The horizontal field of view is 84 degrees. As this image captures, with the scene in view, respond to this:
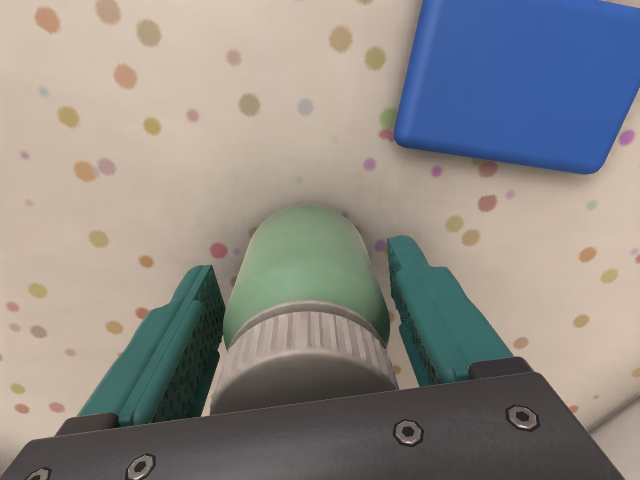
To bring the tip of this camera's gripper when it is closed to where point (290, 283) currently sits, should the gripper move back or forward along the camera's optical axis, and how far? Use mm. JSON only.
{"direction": "back", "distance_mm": 50}

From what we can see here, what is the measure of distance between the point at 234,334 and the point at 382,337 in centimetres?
4.5

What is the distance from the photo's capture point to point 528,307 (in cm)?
18.6

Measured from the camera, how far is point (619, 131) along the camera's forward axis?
151 millimetres

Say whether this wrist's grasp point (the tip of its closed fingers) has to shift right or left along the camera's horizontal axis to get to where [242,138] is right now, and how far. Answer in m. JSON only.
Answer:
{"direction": "left", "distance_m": 0.025}

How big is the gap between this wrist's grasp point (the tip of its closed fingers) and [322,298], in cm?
5.3

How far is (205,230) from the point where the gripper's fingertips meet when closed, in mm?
51

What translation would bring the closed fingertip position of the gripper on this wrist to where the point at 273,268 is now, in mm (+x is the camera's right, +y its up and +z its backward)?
(-7, 8, 46)

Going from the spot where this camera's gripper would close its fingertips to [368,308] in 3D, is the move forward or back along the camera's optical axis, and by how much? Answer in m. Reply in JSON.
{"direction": "back", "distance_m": 0.046}

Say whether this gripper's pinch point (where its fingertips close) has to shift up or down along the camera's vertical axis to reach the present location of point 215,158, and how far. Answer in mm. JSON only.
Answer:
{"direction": "up", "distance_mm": 51}

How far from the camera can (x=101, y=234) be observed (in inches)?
6.36

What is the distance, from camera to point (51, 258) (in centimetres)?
16.5

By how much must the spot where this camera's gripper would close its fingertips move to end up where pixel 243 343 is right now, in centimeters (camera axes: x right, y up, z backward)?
(-1.2, -0.9, 6.3)

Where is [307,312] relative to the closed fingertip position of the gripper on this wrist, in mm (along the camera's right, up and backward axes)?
(4, -1, 63)

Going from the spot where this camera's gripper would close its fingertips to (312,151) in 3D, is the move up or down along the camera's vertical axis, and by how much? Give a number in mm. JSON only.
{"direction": "up", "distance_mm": 54}

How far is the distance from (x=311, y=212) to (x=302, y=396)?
8.0cm

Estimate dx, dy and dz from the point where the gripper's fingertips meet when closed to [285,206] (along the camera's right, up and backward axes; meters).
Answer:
(-0.009, 0.032, -0.007)

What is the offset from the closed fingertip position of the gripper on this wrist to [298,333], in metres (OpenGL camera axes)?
(0.002, -0.005, 0.070)

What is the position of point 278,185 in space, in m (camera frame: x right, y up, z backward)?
(-0.018, 0.024, -0.155)
